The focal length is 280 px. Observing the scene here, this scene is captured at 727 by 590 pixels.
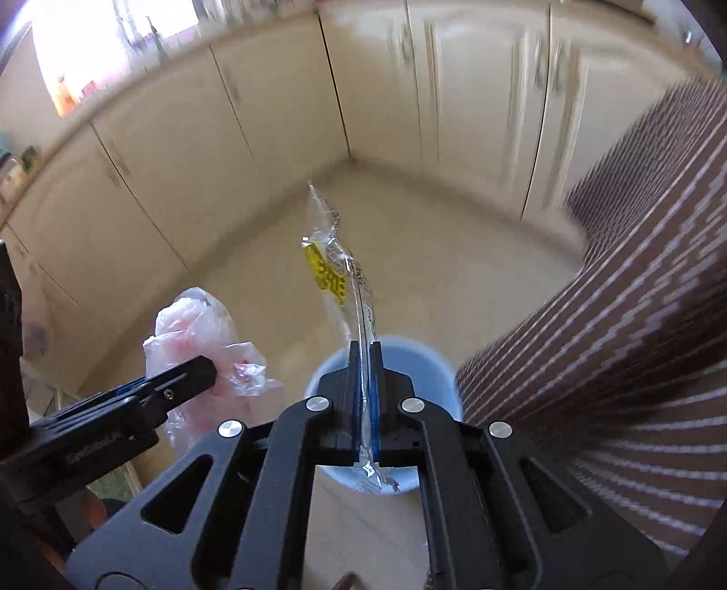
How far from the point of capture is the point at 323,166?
1.167m

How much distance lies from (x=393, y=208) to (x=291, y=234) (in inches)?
16.23

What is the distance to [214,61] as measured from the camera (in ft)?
1.905

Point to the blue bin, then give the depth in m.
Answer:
(432, 363), 0.414 m

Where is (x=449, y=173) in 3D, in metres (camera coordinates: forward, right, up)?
(0.914, 0.295, 0.377)

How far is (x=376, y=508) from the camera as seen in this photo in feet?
1.573

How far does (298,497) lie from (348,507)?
0.653m

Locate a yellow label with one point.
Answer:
(330, 275)

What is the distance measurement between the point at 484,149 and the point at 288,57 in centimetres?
75.6

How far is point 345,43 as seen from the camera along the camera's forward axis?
744mm

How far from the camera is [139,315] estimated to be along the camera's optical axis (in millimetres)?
820

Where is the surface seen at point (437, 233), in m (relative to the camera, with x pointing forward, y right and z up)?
(0.958, 0.252, 0.163)

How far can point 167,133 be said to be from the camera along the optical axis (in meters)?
0.618

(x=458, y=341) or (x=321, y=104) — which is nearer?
(x=458, y=341)

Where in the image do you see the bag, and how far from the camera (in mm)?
[199,336], 147 mm

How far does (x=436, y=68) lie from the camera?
629 mm

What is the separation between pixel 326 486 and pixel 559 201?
976mm

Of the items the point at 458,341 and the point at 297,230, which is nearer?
the point at 458,341

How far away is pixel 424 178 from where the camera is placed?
3.353 ft

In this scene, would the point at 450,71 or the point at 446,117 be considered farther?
the point at 446,117
